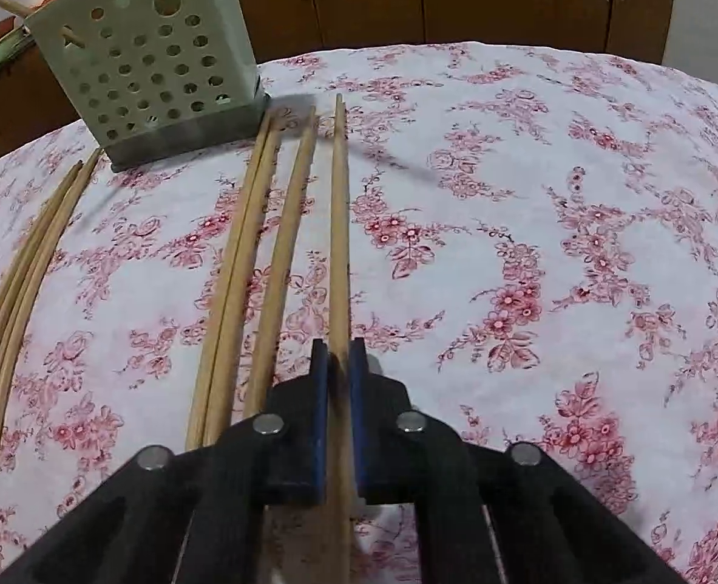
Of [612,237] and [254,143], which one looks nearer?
[612,237]

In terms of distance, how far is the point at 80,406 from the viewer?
0.130 m

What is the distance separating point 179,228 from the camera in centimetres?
18.4

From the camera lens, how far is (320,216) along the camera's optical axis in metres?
0.177

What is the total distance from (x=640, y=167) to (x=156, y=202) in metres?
0.307

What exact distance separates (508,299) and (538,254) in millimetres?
29

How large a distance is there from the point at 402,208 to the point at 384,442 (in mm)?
121

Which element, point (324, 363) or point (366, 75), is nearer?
point (324, 363)

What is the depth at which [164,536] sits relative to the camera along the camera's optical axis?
0.053m

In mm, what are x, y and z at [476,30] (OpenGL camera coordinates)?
(455, 949, -1078)

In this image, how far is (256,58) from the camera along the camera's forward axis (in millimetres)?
1168

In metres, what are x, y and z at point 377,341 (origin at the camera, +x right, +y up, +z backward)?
(0.007, -0.018, -0.138)

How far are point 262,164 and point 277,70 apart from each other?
14.9 centimetres

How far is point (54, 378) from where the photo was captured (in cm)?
13.9

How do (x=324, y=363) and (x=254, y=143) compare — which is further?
(x=254, y=143)

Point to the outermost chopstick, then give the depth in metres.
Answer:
(340, 227), 0.169 metres

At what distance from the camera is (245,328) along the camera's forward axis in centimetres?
14.7

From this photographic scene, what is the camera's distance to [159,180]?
0.703 feet
